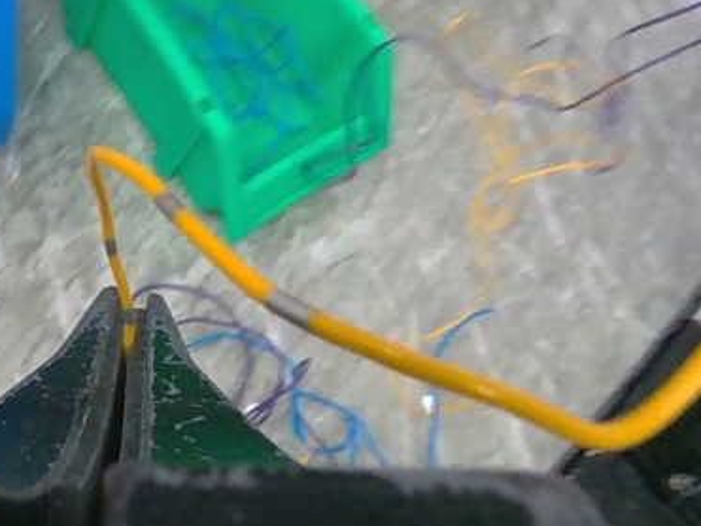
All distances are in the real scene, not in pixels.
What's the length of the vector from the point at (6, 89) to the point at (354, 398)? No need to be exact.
9 inches
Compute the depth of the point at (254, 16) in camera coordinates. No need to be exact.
19 inches
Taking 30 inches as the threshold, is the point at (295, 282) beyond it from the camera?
nope
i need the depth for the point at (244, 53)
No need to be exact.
19 inches
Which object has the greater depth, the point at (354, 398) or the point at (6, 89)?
the point at (354, 398)
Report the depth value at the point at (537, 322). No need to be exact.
21 inches
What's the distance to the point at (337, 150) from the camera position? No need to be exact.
17 inches
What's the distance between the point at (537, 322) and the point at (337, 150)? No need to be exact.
7 inches
